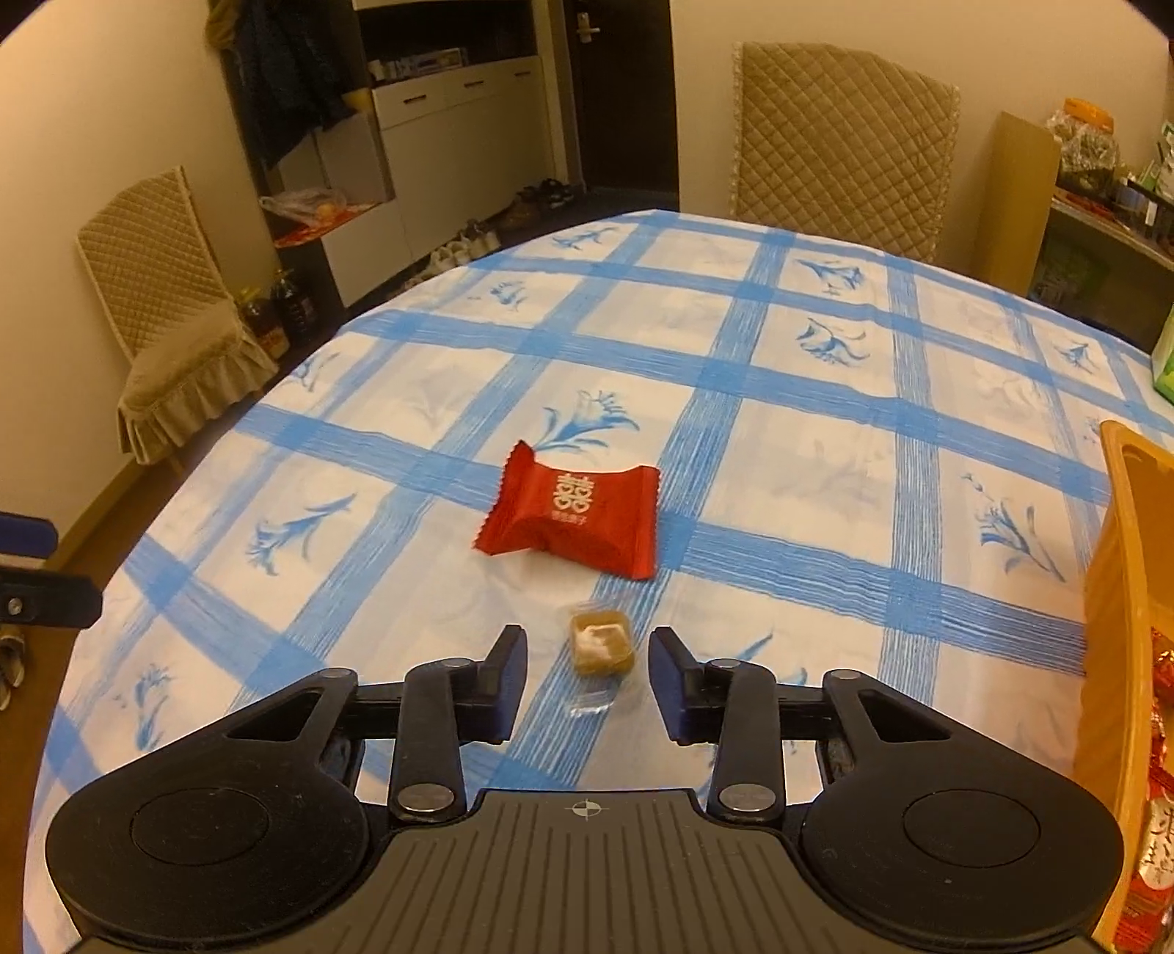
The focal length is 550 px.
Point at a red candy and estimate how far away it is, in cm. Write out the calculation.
Pixel: (588, 518)
Endpoints: (498, 496), (654, 523)
Size in pixels = √((654 - 498)² + (523 - 496)²) = 158 px
Real size ≈ 6.2 cm
Distance = focal length · real size / size in pixels = 550 · 6.2 / 158 = 21.6 cm
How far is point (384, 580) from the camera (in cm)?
22.4
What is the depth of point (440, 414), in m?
0.297
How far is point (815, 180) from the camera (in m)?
0.844
